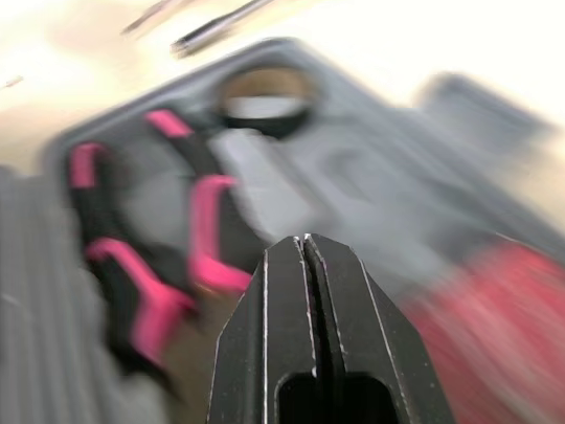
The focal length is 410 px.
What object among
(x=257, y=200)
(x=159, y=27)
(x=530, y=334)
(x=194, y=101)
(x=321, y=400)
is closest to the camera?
(x=321, y=400)

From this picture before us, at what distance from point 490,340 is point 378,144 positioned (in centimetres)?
7.9

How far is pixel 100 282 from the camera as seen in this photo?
116 millimetres

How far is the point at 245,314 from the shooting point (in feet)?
0.220

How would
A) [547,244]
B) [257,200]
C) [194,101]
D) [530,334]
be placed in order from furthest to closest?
[194,101] → [257,200] → [547,244] → [530,334]

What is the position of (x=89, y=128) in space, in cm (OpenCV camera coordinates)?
(-8.0, -3.5, 16.6)

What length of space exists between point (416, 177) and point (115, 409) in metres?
0.109

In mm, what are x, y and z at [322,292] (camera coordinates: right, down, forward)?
(7, 14, 71)

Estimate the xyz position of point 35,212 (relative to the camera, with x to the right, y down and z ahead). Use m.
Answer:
(-0.088, 0.000, 0.141)

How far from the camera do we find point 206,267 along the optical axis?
110 mm

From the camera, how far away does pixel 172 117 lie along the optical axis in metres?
0.168

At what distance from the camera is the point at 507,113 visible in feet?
0.480

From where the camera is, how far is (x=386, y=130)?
148mm

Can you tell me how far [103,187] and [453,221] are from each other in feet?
0.390

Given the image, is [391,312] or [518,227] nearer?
[391,312]

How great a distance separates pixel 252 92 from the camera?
173 mm

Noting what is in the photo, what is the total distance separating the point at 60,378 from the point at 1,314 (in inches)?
1.27

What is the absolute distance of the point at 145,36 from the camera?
0.245 metres

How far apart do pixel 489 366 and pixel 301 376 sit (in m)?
0.048

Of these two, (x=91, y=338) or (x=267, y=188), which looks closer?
(x=91, y=338)

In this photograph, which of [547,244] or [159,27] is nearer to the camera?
[547,244]

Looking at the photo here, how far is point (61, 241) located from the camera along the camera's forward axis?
0.130m
